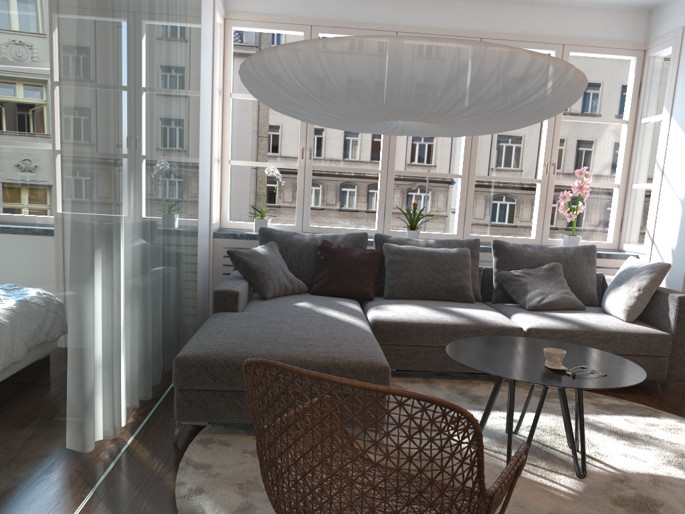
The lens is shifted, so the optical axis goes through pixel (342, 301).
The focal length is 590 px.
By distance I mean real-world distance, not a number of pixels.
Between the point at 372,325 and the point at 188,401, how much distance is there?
1.35 m

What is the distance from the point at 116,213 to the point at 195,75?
1.75 meters

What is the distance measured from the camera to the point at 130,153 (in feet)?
8.04

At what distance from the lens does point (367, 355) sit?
2734 millimetres

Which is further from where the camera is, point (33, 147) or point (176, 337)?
point (176, 337)

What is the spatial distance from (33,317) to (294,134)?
6097 cm

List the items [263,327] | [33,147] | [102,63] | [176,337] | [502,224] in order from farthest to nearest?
[502,224], [176,337], [263,327], [102,63], [33,147]

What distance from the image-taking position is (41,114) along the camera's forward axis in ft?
5.37

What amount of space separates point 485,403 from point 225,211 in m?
2.72

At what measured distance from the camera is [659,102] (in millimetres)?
43329

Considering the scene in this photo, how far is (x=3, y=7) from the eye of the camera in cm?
141

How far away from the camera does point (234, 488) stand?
2.26 metres

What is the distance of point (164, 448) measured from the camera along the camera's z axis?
2600 millimetres

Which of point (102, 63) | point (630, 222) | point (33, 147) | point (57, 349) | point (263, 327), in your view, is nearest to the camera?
point (33, 147)

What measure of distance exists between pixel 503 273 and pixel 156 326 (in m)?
2.53

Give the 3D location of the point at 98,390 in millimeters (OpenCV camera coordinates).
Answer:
(-909, 332, 2205)

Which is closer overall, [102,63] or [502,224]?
[102,63]

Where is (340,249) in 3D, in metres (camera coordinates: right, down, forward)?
(-0.02, -0.37, 4.30)

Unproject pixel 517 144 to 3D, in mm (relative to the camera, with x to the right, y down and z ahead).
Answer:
(15328, -13775, 51835)

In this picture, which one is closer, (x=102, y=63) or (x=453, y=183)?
(x=102, y=63)

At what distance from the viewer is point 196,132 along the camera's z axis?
3.80 metres

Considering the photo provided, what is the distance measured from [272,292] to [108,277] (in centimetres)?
174

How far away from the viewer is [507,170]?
52.4 metres
